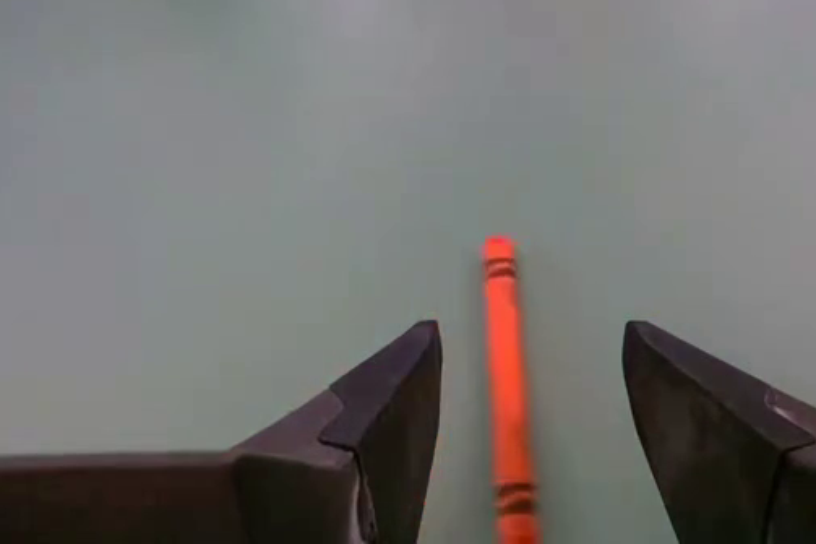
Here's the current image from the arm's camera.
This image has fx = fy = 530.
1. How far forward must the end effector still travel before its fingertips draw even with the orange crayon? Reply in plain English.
Around 2 centimetres to go.
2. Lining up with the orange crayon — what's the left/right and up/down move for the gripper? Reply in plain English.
0 centimetres left and 2 centimetres down, roughly.
